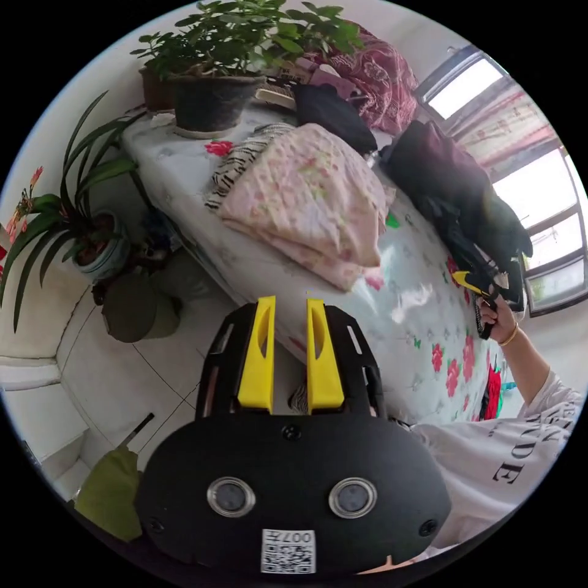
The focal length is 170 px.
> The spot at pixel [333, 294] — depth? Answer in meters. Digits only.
0.291
